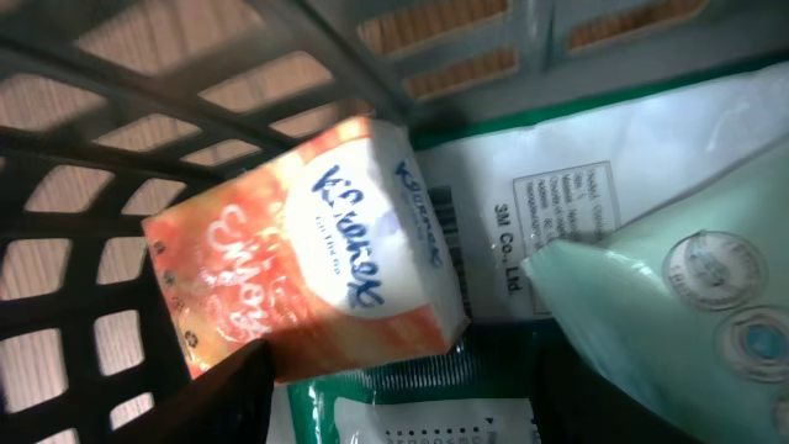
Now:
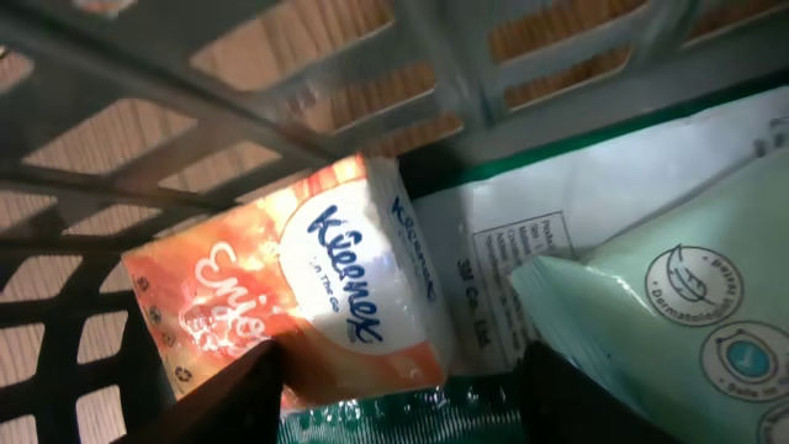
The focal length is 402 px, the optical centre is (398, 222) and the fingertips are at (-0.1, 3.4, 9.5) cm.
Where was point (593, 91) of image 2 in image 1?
[658, 38]
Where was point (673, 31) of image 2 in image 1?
out of view
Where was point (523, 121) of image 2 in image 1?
[579, 67]
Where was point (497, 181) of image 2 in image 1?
[542, 128]
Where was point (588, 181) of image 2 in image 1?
[640, 134]
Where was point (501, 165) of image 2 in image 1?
[548, 112]
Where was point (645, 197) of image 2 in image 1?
[697, 157]
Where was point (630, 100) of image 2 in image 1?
[691, 52]
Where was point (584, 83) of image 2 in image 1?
[651, 27]
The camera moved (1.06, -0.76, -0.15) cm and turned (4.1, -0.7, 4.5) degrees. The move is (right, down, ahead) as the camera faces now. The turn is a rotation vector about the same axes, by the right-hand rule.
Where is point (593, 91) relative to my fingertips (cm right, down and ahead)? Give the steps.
Match in image 1: (658, 38)
Lens distortion: small
Without the rotation = (658, 38) rotated by (-4.1, 0.7, -4.5) degrees = (643, 51)
Shift in x = 643 - 593 = 50 px
Pixels from centre = 643 - 398 = 245 px
Depth = (focal length × move right - pixels from centre × move ahead) / shift = (402 × 1.06 - 245 × (-0.15)) / 50 = (426.12 - (-36.75)) / 50 = 462.87 / 50 = 9.3 cm
Right of the camera = (x - centre x) × depth / focal length = (593 - 398) × 9.3 / 402 = 4.5 cm
Down from the camera = (y - centre y) × depth / focal length = (91 - 222) × 9.3 / 402 = -3.0 cm
From the fingertips = (right, down, depth) - fingertips = (4.5, -3.0, 9.3) - (-0.1, 3.4, 9.5) = (4.6, -6.4, -0.2) cm
Would the fingertips close on that exact spot? no
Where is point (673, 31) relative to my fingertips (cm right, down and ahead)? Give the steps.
Match in image 1: out of view, so can't triangulate
Estimated depth ≈ 8.0 cm
Right of the camera ≈ 5.6 cm
Down from the camera ≈ -3.9 cm
From the fingertips = (right, down, depth) - fingertips = (5.6, -3.9, 8.0) - (-0.1, 3.4, 9.5) = (5.7, -7.3, -1.5) cm
Would the fingertips close on that exact spot? no
